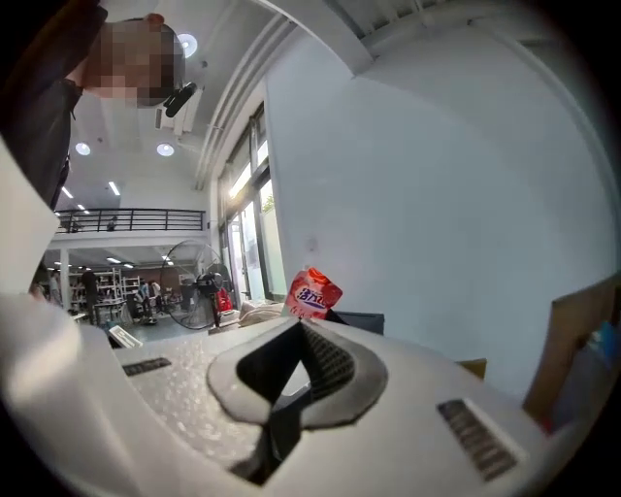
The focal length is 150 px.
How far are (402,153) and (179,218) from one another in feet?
20.495

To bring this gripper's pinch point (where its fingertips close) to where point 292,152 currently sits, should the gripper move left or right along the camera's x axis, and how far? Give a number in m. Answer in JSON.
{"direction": "left", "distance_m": 0.093}

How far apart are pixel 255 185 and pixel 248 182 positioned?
0.802 feet

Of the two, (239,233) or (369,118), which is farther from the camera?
(239,233)

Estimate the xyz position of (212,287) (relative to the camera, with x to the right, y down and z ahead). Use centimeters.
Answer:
(-73.3, 32.1, 105.8)

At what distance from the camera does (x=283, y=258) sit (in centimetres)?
132.2

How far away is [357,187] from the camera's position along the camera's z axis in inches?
31.26

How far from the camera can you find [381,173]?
26.89 inches

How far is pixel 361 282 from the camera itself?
0.811 metres

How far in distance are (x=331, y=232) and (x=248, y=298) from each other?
2329 millimetres

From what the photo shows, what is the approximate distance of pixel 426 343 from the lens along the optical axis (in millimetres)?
532

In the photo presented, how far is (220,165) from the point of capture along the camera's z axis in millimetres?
3803

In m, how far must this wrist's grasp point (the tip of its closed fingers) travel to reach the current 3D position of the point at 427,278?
0.738

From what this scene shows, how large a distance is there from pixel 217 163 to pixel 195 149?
0.920m

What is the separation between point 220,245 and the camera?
13.561 feet

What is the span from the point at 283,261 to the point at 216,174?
15.237ft

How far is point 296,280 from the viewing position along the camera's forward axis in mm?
523

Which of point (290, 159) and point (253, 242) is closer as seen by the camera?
point (290, 159)

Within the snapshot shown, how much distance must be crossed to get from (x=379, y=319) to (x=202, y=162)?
5.559m

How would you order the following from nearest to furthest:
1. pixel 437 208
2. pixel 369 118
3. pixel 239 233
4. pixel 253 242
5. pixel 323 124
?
pixel 437 208, pixel 369 118, pixel 323 124, pixel 253 242, pixel 239 233

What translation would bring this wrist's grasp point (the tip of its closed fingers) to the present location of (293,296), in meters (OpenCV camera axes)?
(-0.029, 0.117, 0.392)

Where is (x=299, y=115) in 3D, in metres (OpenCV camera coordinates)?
(-0.040, -1.238, 1.099)

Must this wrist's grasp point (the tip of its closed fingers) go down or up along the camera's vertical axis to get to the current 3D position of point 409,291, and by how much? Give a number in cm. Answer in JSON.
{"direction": "down", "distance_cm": 16.1}

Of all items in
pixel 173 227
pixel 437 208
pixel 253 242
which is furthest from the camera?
pixel 173 227

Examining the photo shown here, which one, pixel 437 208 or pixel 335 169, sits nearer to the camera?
pixel 437 208

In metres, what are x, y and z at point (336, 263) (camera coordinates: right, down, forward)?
(0.211, 0.100, 0.936)

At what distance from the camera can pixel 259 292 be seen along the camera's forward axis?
7.868 feet
